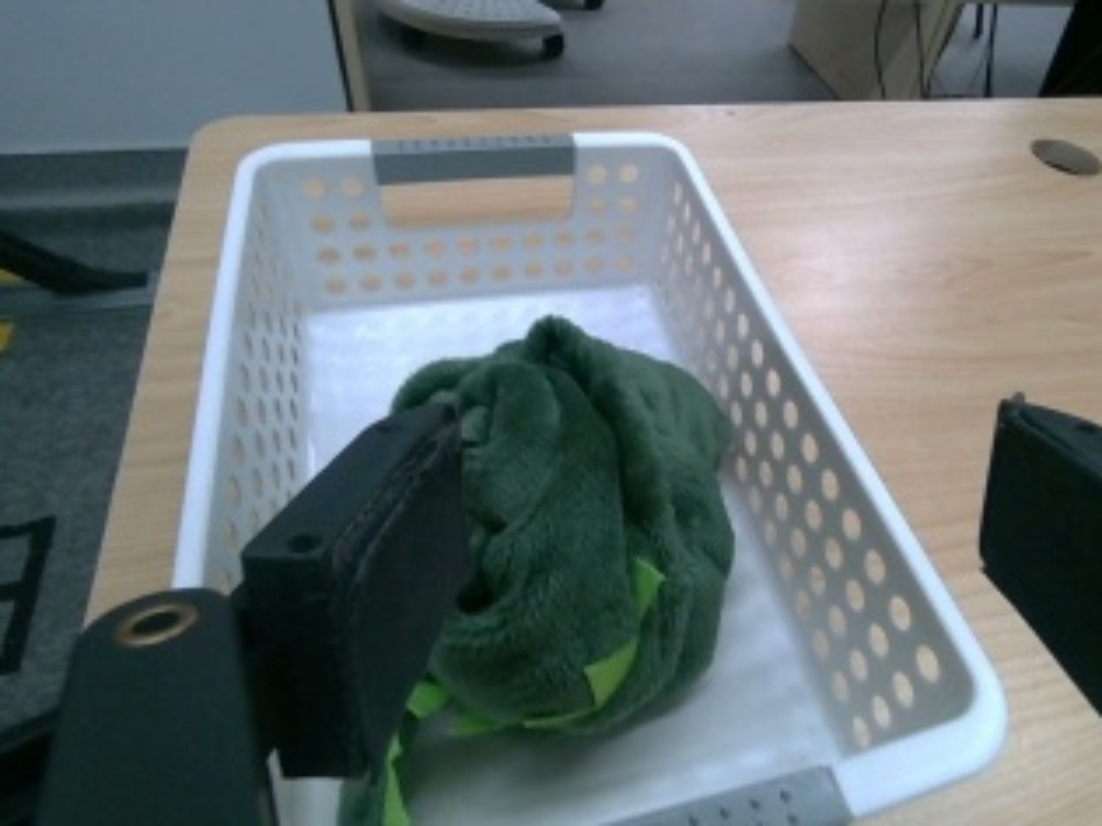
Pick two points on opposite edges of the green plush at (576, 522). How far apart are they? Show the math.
Real size ≈ 11.4 cm
Opposite edges: (550, 319), (603, 728)
Apparent size = √((603 - 550)² + (728 - 319)²) = 412 px
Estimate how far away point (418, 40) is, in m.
1.755
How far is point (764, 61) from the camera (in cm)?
188.5
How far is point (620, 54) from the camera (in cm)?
181.4
